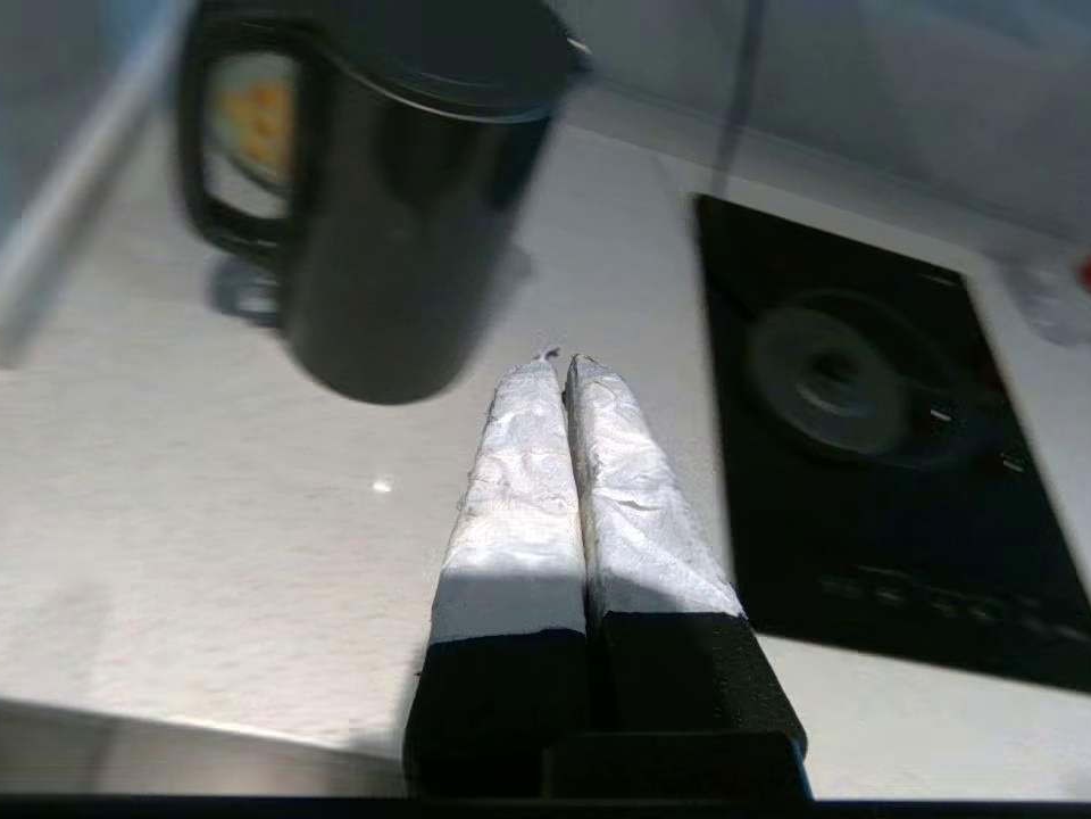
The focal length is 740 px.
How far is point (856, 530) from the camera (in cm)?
53.3
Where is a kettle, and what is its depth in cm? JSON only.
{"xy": [365, 106], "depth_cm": 32.4}
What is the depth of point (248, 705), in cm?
37.1
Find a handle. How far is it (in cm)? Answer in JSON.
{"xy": [228, 35], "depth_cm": 31.5}
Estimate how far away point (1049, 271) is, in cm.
77.4
